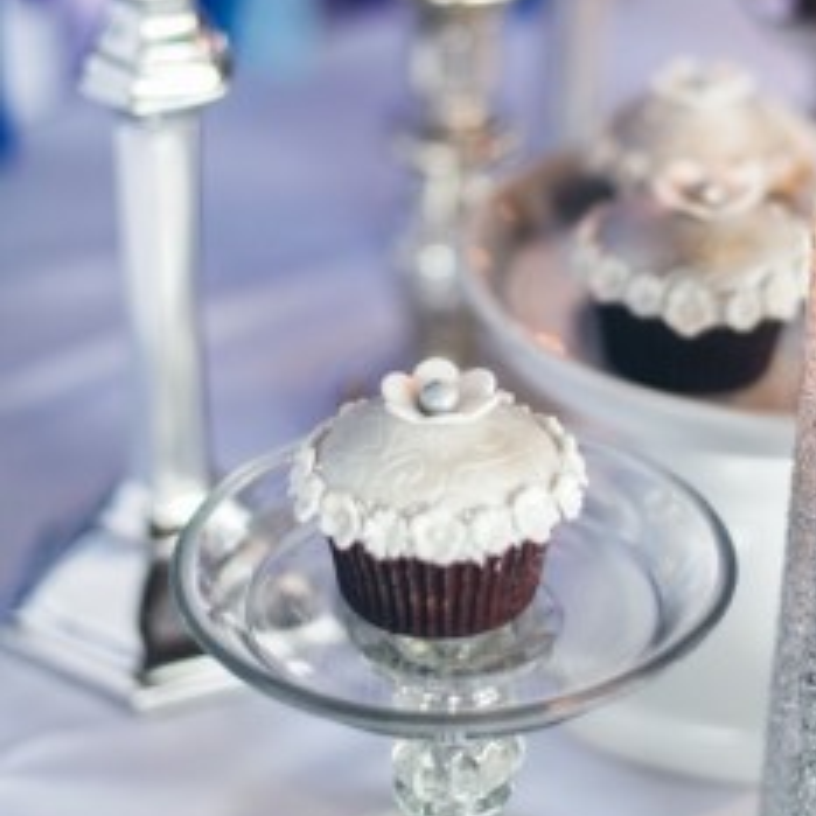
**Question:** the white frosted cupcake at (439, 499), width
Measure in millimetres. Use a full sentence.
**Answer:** To grasp the white frosted cupcake at (439, 499), the gripper must open about 67 mm.

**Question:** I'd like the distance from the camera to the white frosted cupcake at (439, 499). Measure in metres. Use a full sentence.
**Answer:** The white frosted cupcake at (439, 499) has a depth from the camera of 0.857 m.

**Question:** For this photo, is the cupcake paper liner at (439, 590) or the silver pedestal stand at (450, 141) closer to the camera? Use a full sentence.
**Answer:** Out of the cupcake paper liner at (439, 590) and the silver pedestal stand at (450, 141), closest to the camera is the cupcake paper liner.

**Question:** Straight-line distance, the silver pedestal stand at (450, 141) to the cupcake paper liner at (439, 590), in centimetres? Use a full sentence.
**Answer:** From the silver pedestal stand at (450, 141) to the cupcake paper liner at (439, 590) it is 43.3 cm.

